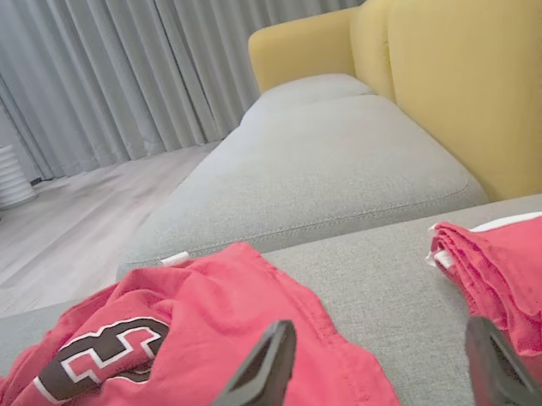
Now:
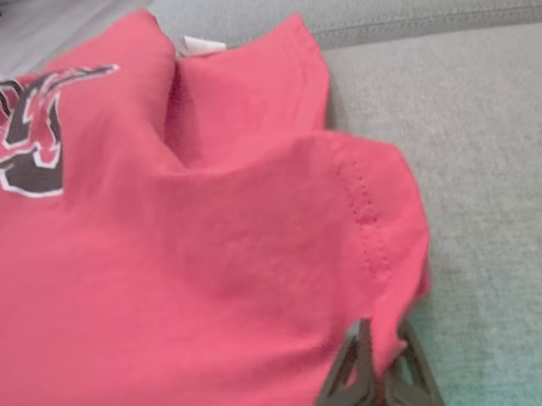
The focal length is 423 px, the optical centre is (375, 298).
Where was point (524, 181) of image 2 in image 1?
[371, 324]
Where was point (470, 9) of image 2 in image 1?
[374, 210]
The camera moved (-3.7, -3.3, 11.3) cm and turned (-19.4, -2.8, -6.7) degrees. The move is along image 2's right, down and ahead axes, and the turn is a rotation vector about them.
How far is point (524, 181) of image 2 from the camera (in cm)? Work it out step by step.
Same point in image 1: (371, 324)
Lens distortion: small
Without the rotation = (371, 324) rotated by (19.4, 2.8, 6.7) degrees = (398, 178)
Disparity in x = 398 − 524 = -126 px
Pixels from centre = 398 − 375 = 23 px
Depth = (focal length × move right − pixels from centre × move ahead) ÷ disparity = (423 × (-3.7) − 23 × 11.3) ÷ (-126) = (-1565.1 − 259.9) ÷ (-126) = -1825 ÷ (-126) = 14.5 cm
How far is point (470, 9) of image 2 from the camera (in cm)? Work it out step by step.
Same point in image 1: (374, 210)
Lens distortion: small
Without the rotation = (374, 210) rotated by (19.4, 2.8, 6.7) degrees = (417, 44)
Disparity in x = 417 − 470 = -53 px
Pixels from centre = 417 − 375 = 42 px
Depth = (focal length × move right − pixels from centre × move ahead) ÷ disparity = (423 × (-3.7) − 42 × 11.3) ÷ (-53) = (-1565.1 − 474.6) ÷ (-53) = -2039.7 ÷ (-53) = 38.5 cm
